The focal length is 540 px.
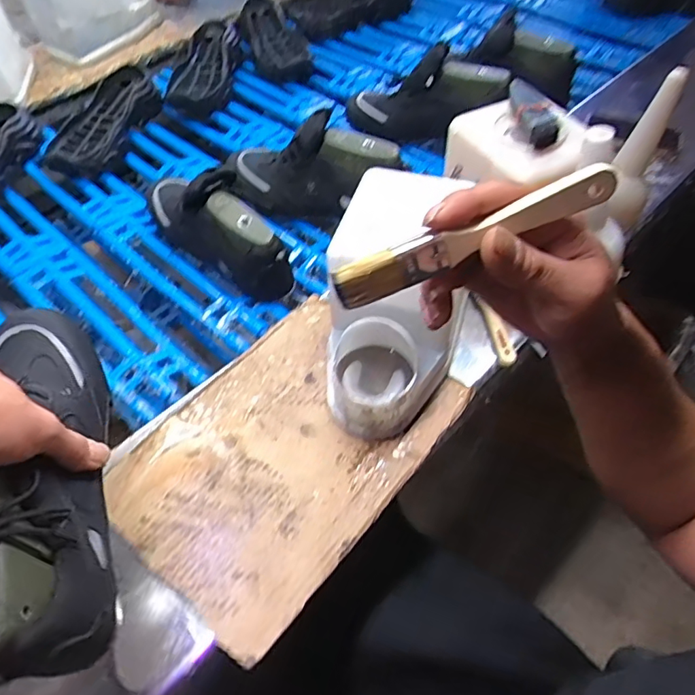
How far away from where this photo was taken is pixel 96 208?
910 mm

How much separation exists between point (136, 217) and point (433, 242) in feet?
2.37

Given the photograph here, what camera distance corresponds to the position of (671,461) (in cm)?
41.6

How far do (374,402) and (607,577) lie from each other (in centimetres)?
94.2

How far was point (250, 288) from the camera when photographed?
2.529 ft

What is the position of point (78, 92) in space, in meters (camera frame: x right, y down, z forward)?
(-0.556, -0.528, 1.122)

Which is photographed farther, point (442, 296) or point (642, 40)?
point (642, 40)

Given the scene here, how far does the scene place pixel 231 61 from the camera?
3.817ft

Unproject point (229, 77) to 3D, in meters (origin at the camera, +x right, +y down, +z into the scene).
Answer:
(-0.250, -0.574, 1.152)

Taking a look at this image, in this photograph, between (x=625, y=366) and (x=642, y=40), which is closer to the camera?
(x=625, y=366)

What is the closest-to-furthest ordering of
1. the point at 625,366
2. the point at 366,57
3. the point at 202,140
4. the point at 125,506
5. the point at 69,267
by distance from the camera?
the point at 625,366 → the point at 125,506 → the point at 69,267 → the point at 202,140 → the point at 366,57

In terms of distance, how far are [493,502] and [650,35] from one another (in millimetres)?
1173

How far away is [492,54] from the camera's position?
995 mm

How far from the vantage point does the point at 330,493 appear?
1.751 feet

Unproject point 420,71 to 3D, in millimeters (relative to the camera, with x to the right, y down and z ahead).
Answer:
(118, -445, 875)

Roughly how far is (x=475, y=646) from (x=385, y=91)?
0.90m

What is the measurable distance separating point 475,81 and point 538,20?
0.57 meters

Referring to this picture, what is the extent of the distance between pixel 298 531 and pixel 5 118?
980 mm

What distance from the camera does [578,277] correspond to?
295 mm

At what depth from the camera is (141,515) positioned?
0.53m

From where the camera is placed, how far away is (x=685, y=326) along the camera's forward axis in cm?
116.4

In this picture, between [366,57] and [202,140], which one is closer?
[202,140]

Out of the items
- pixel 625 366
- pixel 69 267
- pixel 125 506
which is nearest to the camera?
pixel 625 366
